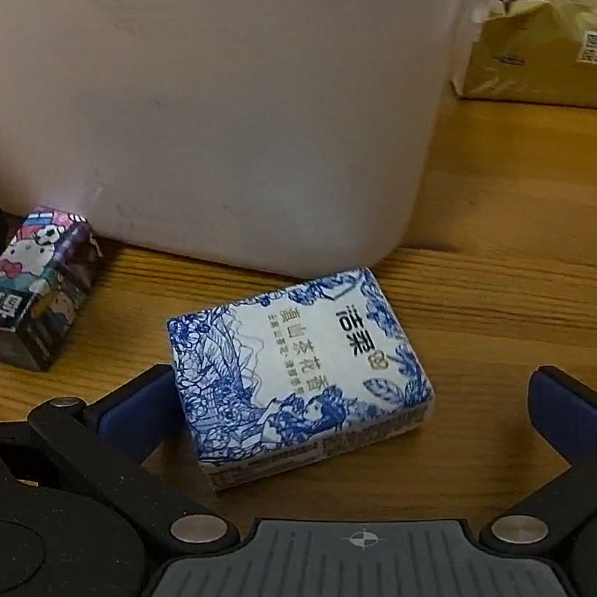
<question>In the camera view, does sliding the blue-and-white tissue pack toward the gold tissue packet at (563, 36) mean moving it right or left?
A: left
B: right</question>
<answer>B</answer>
<question>If this photo were flipped left to right, would the gold tissue packet at (563, 36) appear to the right or left of the blue-and-white tissue pack?
A: right
B: left</question>
<answer>B</answer>
<question>In a depth visualization where nearer surfaces are drawn brighter, which would appear brighter, the blue-and-white tissue pack or the gold tissue packet at (563, 36)?
A: the blue-and-white tissue pack
B: the gold tissue packet</question>
<answer>A</answer>
<question>Scanning the photo bottom row first and moving up, which gets encountered later, the gold tissue packet at (563, 36) or the blue-and-white tissue pack?
A: the blue-and-white tissue pack
B: the gold tissue packet</question>
<answer>B</answer>
<question>Which is safer from a crop that removes the bottom part of the photo, the blue-and-white tissue pack or the gold tissue packet at (563, 36)?
A: the gold tissue packet
B: the blue-and-white tissue pack</question>
<answer>A</answer>
<question>A helper must lay a rope straight from the camera to one object. Which requires the longest rope, the gold tissue packet at (563, 36) or the blue-and-white tissue pack?
A: the gold tissue packet
B: the blue-and-white tissue pack</question>
<answer>A</answer>
